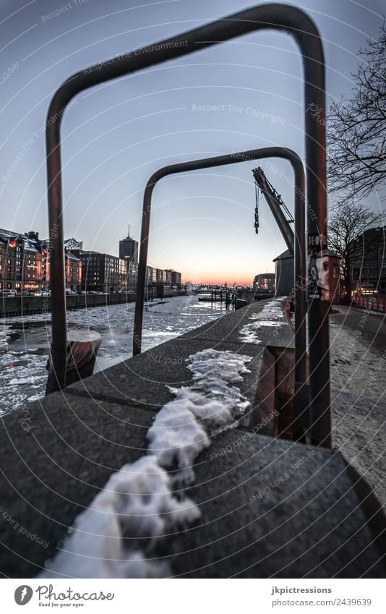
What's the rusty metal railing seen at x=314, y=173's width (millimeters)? Around 687 mm
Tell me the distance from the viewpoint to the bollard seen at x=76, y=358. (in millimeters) Around 1354 mm
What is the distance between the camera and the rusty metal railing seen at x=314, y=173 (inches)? Around 26.4 in
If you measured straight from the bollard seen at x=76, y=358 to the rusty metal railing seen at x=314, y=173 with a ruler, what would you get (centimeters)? Around 120.8 cm
